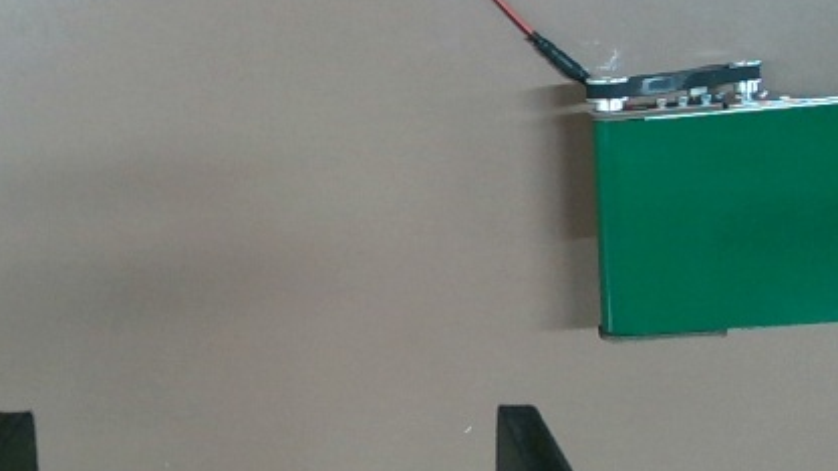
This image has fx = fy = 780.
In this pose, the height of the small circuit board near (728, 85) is 2.5 in.
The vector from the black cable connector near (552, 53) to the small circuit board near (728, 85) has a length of 4.6 in.
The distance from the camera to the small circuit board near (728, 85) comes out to 20.8 in.
